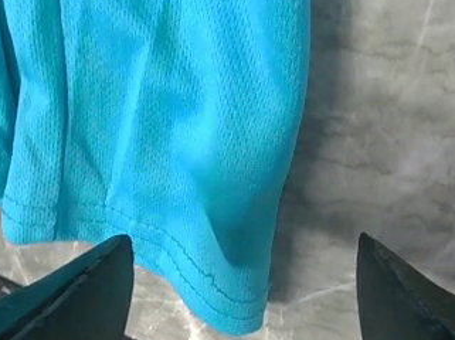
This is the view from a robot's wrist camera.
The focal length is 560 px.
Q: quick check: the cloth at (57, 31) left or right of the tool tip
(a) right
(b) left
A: b
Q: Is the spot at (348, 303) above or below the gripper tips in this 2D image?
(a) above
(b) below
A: b
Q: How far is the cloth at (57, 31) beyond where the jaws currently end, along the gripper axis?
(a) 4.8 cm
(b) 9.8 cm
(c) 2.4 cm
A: a
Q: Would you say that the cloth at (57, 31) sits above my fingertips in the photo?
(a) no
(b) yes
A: b
